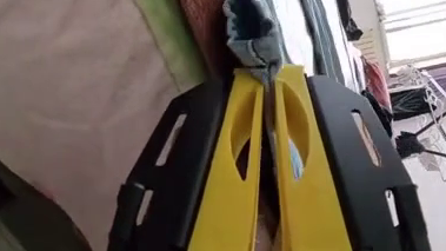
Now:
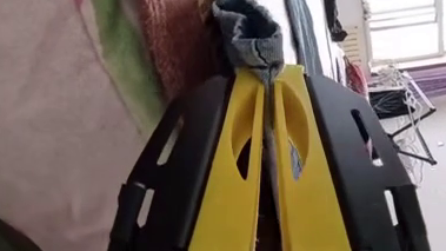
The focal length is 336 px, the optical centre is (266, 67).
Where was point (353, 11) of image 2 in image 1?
[367, 13]
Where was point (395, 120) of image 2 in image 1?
[418, 119]
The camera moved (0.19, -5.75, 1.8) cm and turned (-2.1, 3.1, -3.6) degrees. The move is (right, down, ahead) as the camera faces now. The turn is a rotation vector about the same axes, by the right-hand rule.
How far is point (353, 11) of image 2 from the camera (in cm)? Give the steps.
In image 1: (367, 13)
Lens distortion: small
Without the rotation = (367, 13) rotated by (2.1, -3.1, 3.6) degrees = (352, 7)
Shift in y = 7 - 11 = -4 px, too small to triangulate
Estimated depth ≈ 529.9 cm
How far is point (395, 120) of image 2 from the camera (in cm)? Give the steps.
In image 1: (418, 119)
Lens distortion: too large to triangulate
Estimated depth ≈ 423.7 cm
